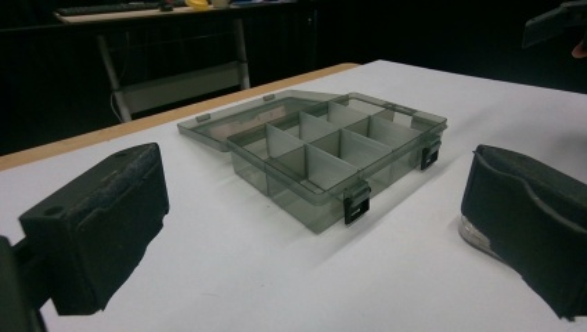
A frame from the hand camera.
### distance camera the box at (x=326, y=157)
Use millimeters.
About 264 mm.

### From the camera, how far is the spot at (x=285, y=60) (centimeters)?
About 254.2 cm.

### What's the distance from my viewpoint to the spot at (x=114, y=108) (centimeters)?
About 179.2 cm.

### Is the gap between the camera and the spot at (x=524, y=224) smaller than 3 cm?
No.

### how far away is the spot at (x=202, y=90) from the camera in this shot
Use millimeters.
About 1891 mm.

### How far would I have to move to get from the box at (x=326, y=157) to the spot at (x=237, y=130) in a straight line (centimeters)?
About 16.5 cm.

